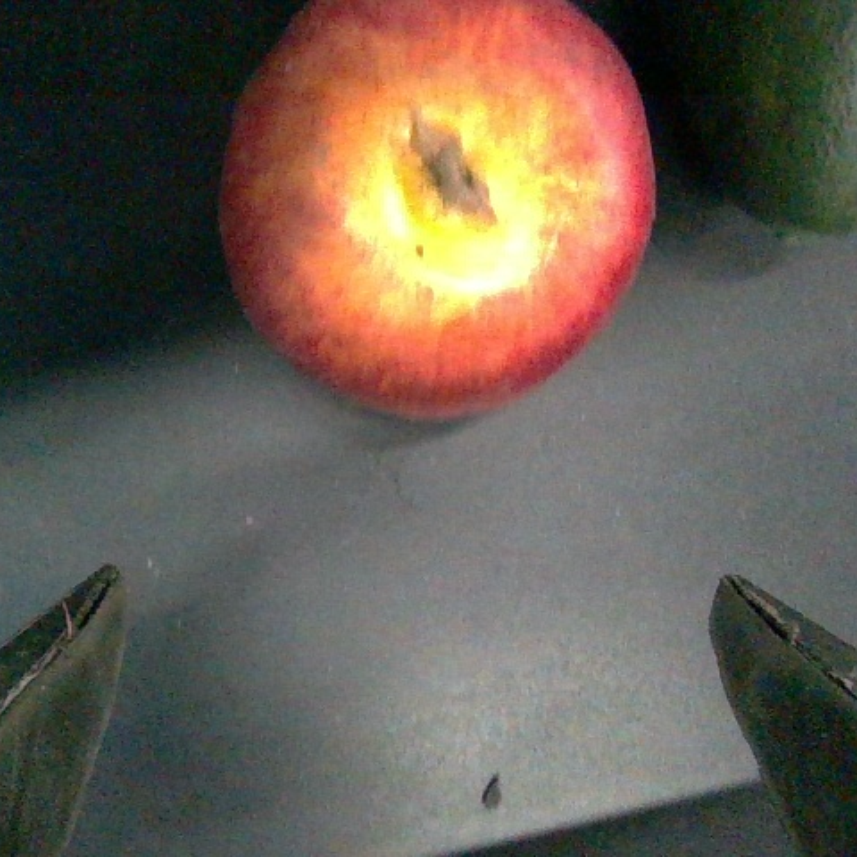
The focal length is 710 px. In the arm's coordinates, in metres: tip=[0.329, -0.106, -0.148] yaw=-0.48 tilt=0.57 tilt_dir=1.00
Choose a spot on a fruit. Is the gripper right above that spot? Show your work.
Fruit: pixel (806, 93)
Spot straight below the gripper: (370, 540)
Offset right in the image ≈ 0.073 m
Offset up in the image ≈ 0.088 m
Image right, in the arm's axes = (cos(yaw), sin(yaw)) = (cos(-0.48), sin(-0.48)) = (0.887, -0.462)
Image up, in the arm's axes = (-sin(yaw), cos(yaw)) = (0.462, 0.887)
Move = offset right × image right + offset up × image up = 0.073 × (0.887, -0.462) + 0.088 × (0.462, 0.887) = (0.105, 0.044) m
Goal = tip + move = (0.329, -0.106) + (0.105, 0.044) = (0.434, -0.062) m
Distance to move = √(0.105² + 0.044²) = 0.114 m
Lined up (within 0.02 m)? 0.114 ≥ 0.02, so no
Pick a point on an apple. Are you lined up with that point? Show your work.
Apple: pixel (440, 179)
Spot straight below the gripper: (370, 540)
Offset right in the image ≈ 0.003 m
Offset up in the image ≈ 0.059 m
Image right, in the arm's axes = (cos(yaw), sin(yaw)) = (cos(-0.48), sin(-0.48)) = (0.887, -0.462)
Image up, in the arm's axes = (-sin(yaw), cos(yaw)) = (0.462, 0.887)
Move = offset right × image right + offset up × image up = 0.003 × (0.887, -0.462) + 0.059 × (0.462, 0.887) = (0.030, 0.051) m
Goal = tip + move = (0.329, -0.106) + (0.030, 0.051) = (0.359, -0.055) m
Distance to move = √(0.030² + 0.051²) = 0.059 m
Lined up (within 0.02 m)? 0.059 ≥ 0.02, so no
